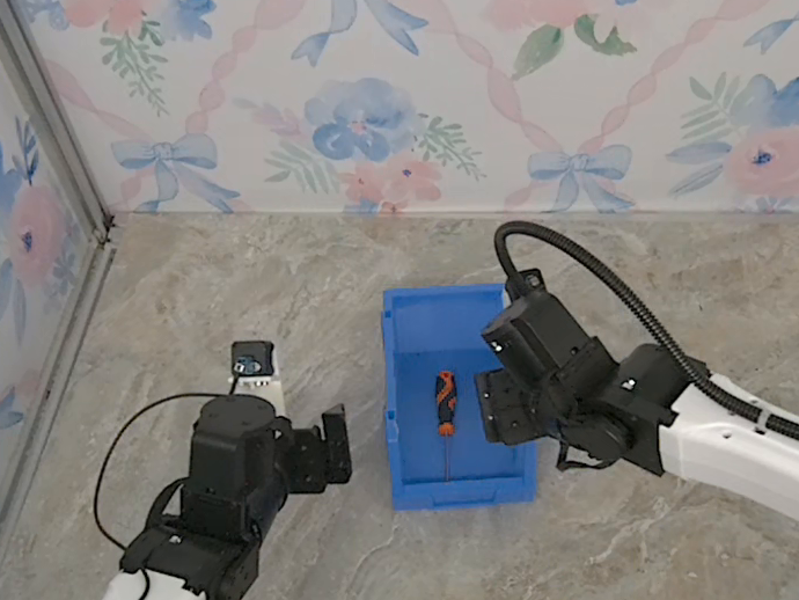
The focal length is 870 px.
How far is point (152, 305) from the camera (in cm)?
113.2
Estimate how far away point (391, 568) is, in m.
0.911
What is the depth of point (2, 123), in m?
1.052
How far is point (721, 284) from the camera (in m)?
1.151
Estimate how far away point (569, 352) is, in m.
0.642
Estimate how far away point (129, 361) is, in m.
1.077
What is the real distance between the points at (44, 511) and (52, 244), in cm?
37.5
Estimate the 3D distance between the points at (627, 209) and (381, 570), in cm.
63.7
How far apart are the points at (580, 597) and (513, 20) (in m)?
0.658
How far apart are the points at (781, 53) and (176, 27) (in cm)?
72.8
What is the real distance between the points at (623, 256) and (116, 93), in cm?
69.7
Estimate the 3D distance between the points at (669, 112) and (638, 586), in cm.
59.9
